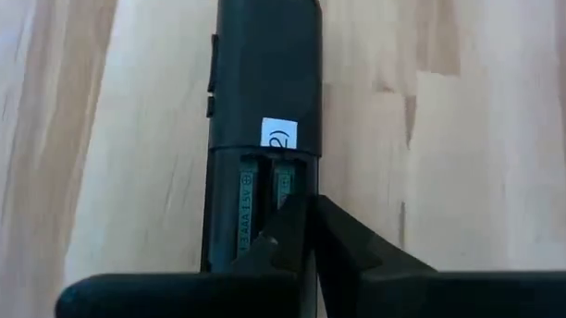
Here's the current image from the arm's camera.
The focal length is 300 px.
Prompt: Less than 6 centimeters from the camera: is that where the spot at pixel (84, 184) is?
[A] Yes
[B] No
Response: [B]

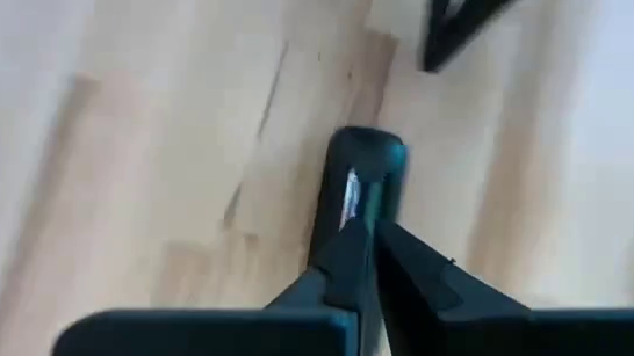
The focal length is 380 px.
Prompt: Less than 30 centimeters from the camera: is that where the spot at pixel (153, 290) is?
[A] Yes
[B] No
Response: [A]

